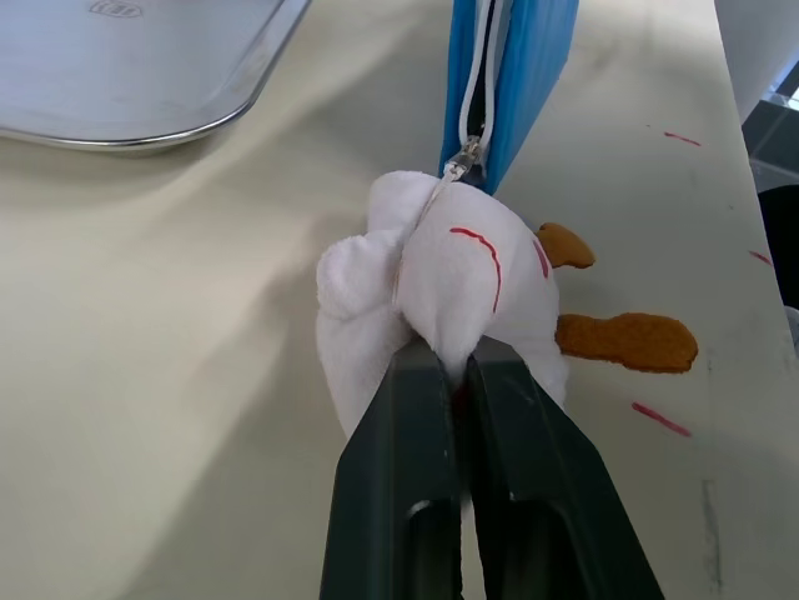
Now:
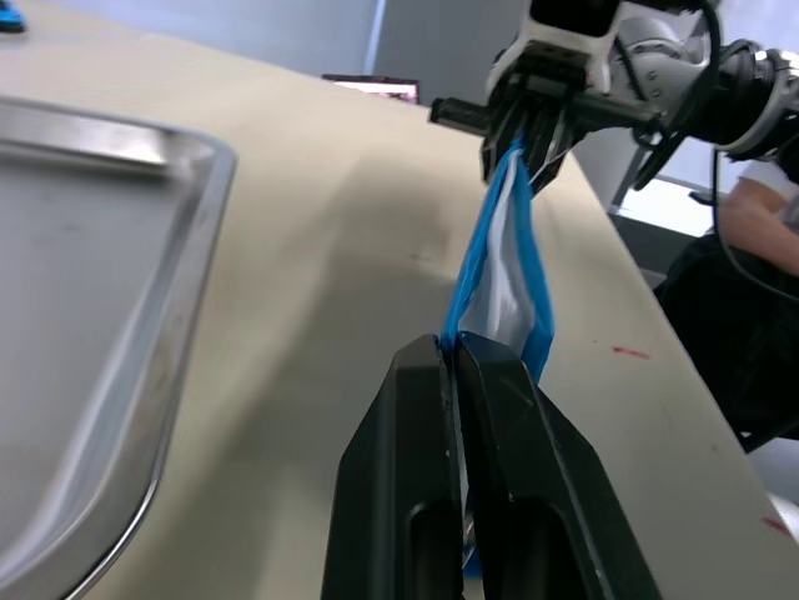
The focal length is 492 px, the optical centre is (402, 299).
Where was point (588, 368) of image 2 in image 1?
[631, 133]
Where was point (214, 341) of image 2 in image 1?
[303, 64]
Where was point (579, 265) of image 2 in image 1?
[664, 69]
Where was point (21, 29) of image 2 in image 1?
out of view
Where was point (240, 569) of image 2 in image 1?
[299, 172]
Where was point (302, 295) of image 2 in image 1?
[381, 48]
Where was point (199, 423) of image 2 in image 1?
[284, 102]
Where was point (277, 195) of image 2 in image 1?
out of view
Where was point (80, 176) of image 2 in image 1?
out of view
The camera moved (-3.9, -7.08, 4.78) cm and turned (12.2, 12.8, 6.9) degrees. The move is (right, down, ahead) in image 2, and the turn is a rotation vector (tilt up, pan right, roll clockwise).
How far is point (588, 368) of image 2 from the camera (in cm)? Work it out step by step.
Match in image 1: (631, 133)
Lens distortion: small
With the camera's turn undone = (631, 133) rotated by (-12.2, -12.8, -6.9) degrees = (488, 234)
Disparity in y = 234 - 368 = -134 px
Pixels from centre = 234 - 299 = -65 px
Depth = (focal length · move down - pixels from centre · move ahead) / disparity = (492 · (-7.08) - (-65) · 4.78) / (-134) = (-3483.36 - (-310.7)) / (-134) = -3172.66 / (-134) = 23.7 cm
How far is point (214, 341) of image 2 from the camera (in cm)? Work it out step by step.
Match in image 1: (303, 64)
Lens distortion: small
With the camera's turn undone = (303, 64) rotated by (-12.2, -12.8, -6.9) degrees = (171, 190)
Disparity in y = 190 - 341 = -151 px
Pixels from centre = 190 - 299 = -109 px
Depth = (focal length · move down - pixels from centre · move ahead) / disparity = (492 · (-7.08) - (-109) · 4.78) / (-151) = (-3483.36 - (-521.02)) / (-151) = -2962.34 / (-151) = 19.6 cm
